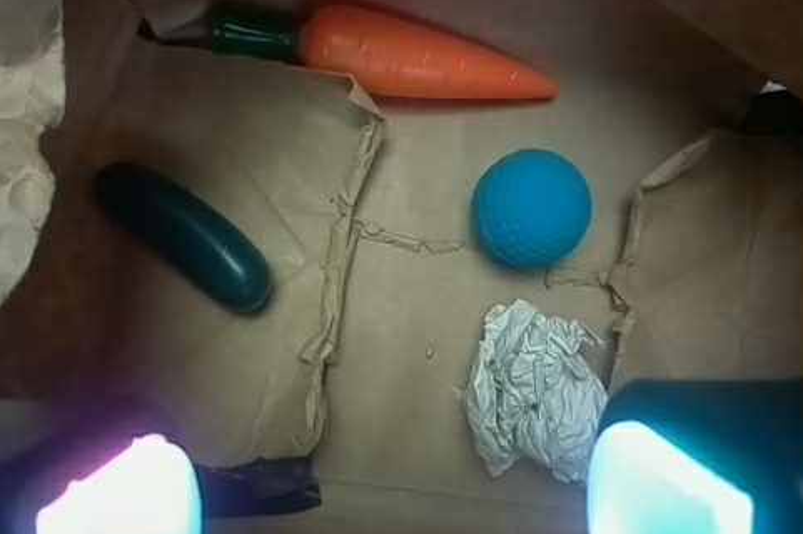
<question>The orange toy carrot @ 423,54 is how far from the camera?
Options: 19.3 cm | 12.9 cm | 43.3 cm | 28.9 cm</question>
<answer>19.3 cm</answer>
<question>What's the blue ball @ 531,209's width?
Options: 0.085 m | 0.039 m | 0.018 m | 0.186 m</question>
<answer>0.039 m</answer>
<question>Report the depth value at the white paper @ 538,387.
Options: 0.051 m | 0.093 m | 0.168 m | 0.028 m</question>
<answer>0.168 m</answer>
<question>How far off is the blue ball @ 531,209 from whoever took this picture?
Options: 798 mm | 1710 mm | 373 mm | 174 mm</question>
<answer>174 mm</answer>
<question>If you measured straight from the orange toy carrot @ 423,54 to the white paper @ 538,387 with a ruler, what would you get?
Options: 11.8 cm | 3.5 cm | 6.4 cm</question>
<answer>11.8 cm</answer>
